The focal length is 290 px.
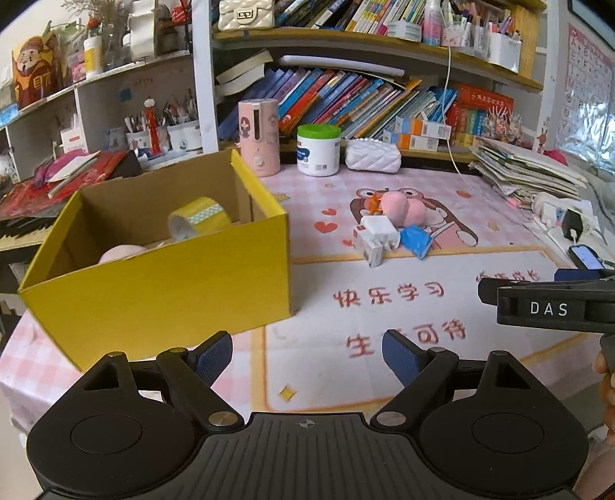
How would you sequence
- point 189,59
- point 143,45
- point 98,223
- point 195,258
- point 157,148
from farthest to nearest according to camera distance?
point 189,59, point 157,148, point 143,45, point 98,223, point 195,258

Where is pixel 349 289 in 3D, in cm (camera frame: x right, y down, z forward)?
(4.7, 2.7, 32.3)

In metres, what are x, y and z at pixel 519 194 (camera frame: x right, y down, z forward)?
(0.490, -0.165, 0.521)

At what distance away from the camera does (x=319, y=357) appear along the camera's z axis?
0.253 m

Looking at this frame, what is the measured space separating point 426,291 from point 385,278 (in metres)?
0.053

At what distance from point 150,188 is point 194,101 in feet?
1.840

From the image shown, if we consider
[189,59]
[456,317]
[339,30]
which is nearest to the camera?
[456,317]

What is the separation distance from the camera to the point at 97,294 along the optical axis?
0.580 ft

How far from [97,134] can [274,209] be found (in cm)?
81.3

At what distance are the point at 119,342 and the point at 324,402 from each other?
0.190 metres

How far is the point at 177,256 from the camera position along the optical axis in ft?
0.627

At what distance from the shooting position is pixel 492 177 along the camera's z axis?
0.565m

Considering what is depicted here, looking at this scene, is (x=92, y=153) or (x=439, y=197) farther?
(x=92, y=153)

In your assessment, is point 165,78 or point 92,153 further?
point 165,78

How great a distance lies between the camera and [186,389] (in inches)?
2.79

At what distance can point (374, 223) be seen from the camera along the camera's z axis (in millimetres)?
388

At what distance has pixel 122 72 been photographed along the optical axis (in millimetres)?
519

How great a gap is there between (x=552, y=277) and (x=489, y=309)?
7.38 inches

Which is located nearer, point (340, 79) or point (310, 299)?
point (310, 299)

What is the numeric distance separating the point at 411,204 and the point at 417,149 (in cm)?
36.3

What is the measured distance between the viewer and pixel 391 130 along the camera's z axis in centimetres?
66.7

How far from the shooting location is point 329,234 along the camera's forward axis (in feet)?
1.345

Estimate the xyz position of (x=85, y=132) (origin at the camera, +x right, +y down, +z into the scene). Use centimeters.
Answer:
(-64.6, -38.5, 57.5)
